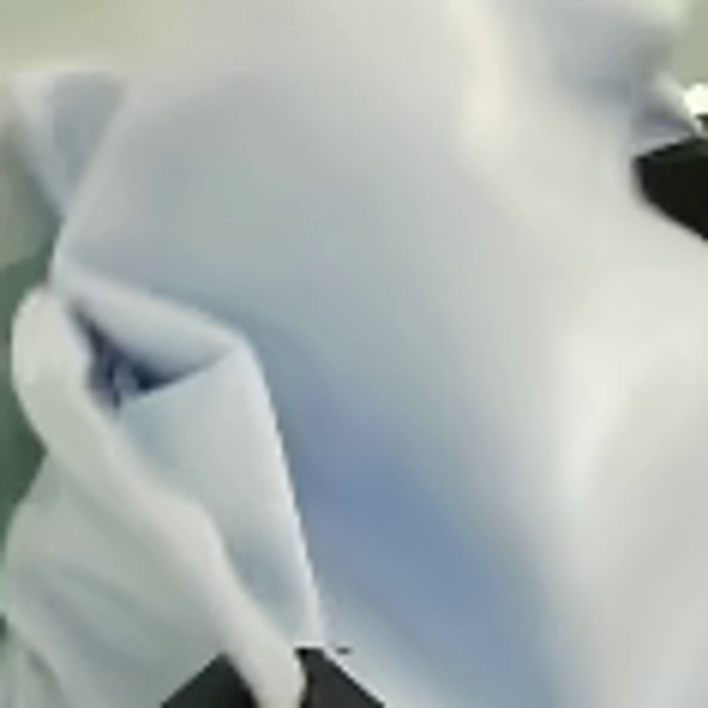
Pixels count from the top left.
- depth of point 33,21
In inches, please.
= 10.6
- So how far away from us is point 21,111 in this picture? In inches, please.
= 10.4
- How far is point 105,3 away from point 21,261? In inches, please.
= 2.1
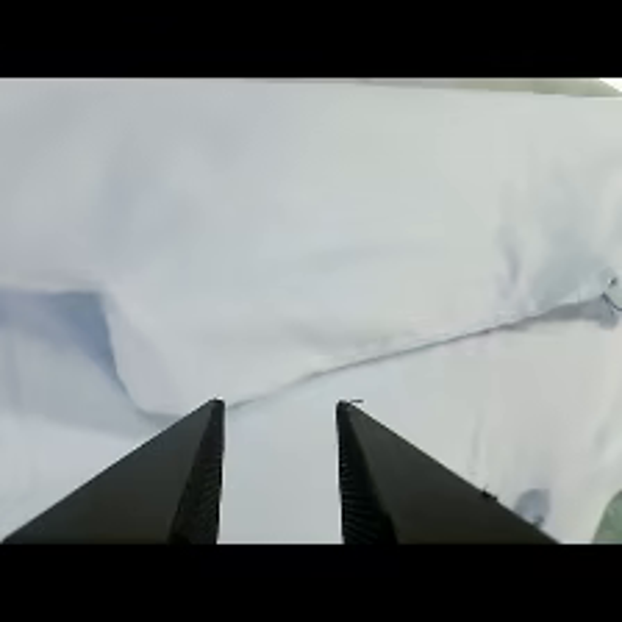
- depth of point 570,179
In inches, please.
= 18.6
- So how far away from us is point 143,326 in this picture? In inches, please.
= 10.8
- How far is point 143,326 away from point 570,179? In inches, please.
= 13.5
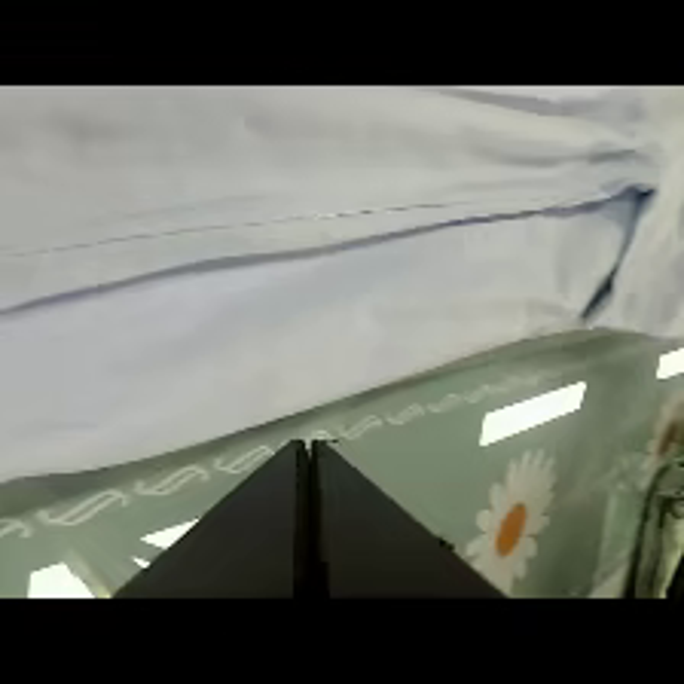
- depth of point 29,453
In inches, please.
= 8.5
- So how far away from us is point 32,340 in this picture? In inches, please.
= 8.2
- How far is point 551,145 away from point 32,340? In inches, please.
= 11.0
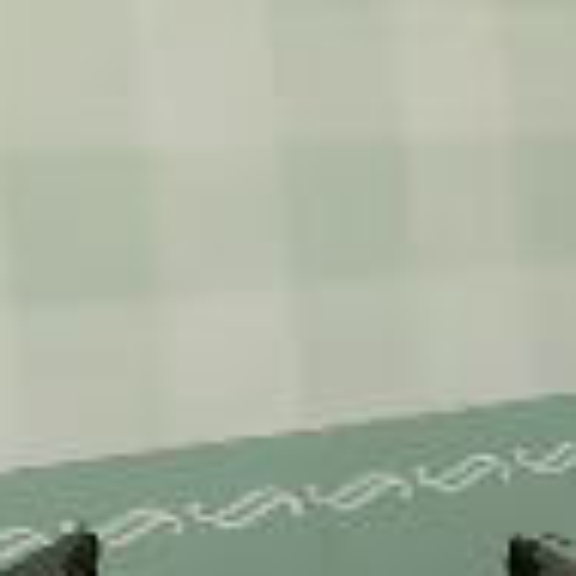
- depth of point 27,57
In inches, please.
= 14.3
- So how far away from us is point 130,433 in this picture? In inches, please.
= 14.5
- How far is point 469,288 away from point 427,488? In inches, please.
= 2.3
